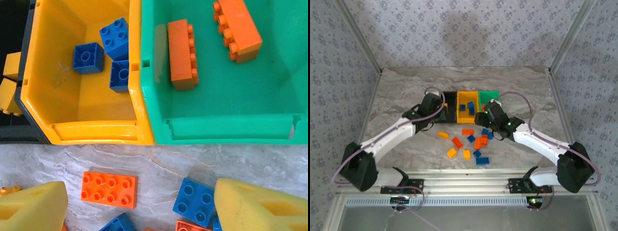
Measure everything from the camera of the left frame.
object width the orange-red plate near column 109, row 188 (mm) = 31
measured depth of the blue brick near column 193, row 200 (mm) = 181
